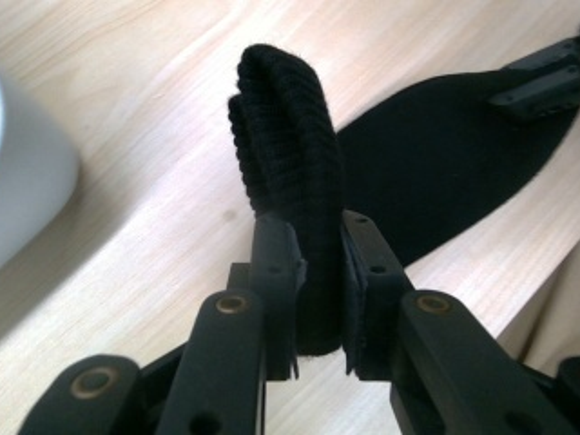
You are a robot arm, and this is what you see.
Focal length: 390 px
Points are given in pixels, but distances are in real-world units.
**Question:** How far from the spot at pixel (280, 31) is the spot at pixel (521, 182)?
**Answer:** 16.2 cm

**Question:** Judging from the image, how far is the spot at pixel (495, 64) from the spot at pixel (477, 234)?
**Answer:** 10.3 cm

**Question:** Which would the camera see as farther away: the spot at pixel (116, 218) or the spot at pixel (477, 234)?
**Answer:** the spot at pixel (477, 234)

**Question:** Give the depth of the spot at pixel (109, 136) relative to the camera.
**Answer:** 19.4 cm

**Question:** What's the camera's distance to the spot at pixel (521, 182)?
**Answer:** 23.2 cm

**Question:** Camera-to-spot at pixel (280, 31) range?
**Answer:** 21.4 cm

**Question:** Estimate the distance from the camera to the spot at pixel (495, 64).
**Answer:** 23.8 cm

**Question:** What's the as-the-crow-flies distance from the spot at pixel (109, 136) to the spot at pixel (236, 19)?
**Answer:** 9.2 cm

